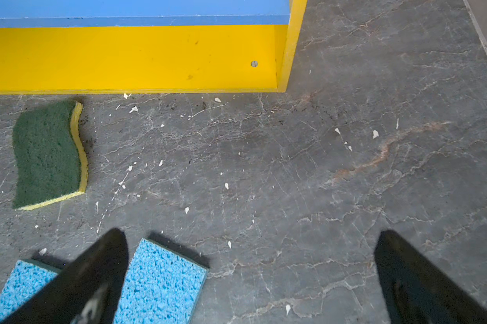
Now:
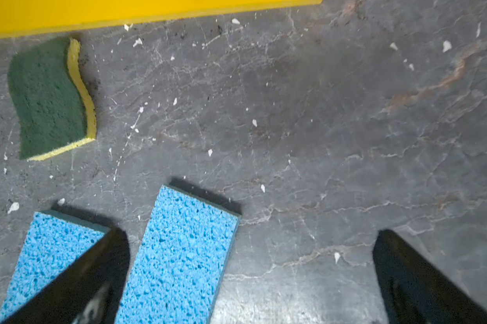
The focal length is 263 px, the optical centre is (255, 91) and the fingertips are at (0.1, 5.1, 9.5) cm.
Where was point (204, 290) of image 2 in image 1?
out of view
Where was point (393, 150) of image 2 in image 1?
[335, 215]
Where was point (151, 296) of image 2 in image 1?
out of view
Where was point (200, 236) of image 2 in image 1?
[172, 287]
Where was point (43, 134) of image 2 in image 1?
[39, 186]
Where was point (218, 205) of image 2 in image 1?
[190, 258]
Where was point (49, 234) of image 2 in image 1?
[28, 283]
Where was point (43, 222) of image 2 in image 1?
[24, 270]
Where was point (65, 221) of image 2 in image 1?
[46, 270]
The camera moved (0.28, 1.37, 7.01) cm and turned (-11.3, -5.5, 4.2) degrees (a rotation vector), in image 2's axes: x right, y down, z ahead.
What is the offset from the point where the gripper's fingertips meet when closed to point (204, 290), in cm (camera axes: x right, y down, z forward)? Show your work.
Same point in image 1: out of view, so can't triangulate
Estimated depth ~ 21.4 cm
Right of the camera ~ -4.2 cm
Down from the camera ~ 15.1 cm
From the fingertips = (right, down, depth) - fingertips = (-4.2, 15.1, 21.4) - (0.1, 5.1, 9.5) = (-4.3, 10.0, 11.9) cm
If I closed now, would that point be between the fingertips? no
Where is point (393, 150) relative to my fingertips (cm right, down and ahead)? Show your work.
Same point in image 1: (335, 215)
Lens distortion: small
With the camera's turn undone = (335, 215) rotated by (11.3, 5.5, -4.2) degrees = (364, 153)
Parallax in x = 364 - 393 = -29 px
Pixels from centre = 364 - 255 = 109 px
Depth = (focal length * move right - pixels from centre * move ahead) / parallax = (263 * 0.28 - 109 * 7.01) / (-29) = (73.64 - 764.09) / (-29) = -690.45 / (-29) = 23.8 cm
Right of the camera ~ 12.6 cm
Down from the camera ~ 5.0 cm
From the fingertips = (right, down, depth) - fingertips = (12.6, 5.0, 23.8) - (0.1, 5.1, 9.5) = (12.5, -0.1, 14.3) cm
If I closed now, would that point be between the fingertips? no
